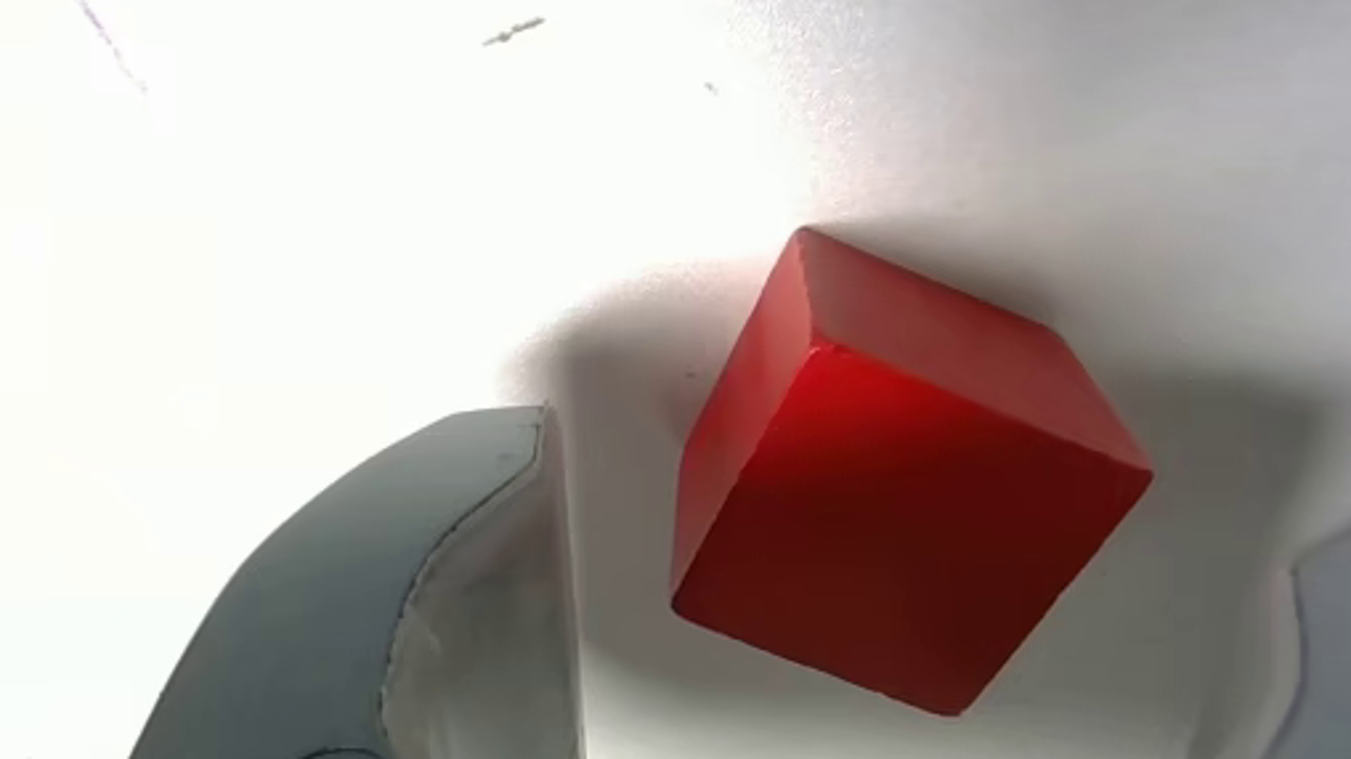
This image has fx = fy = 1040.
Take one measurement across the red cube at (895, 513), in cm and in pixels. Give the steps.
Physical size ≈ 5.3 cm
Opposite edges: (829, 672), (985, 302)
Size in pixels = √((985 - 829)² + (672 - 302)²) = 402 px
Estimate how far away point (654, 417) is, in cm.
15.9
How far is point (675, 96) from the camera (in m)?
0.134
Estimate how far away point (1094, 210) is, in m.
0.133
